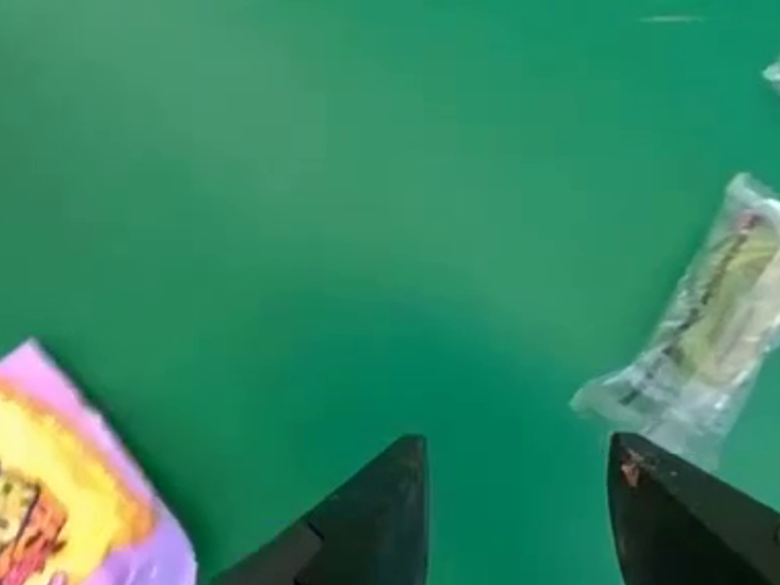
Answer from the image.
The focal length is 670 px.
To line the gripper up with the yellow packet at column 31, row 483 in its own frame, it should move 11.0cm to the left and 2.6cm down.
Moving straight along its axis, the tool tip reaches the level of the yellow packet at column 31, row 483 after 4.0cm.
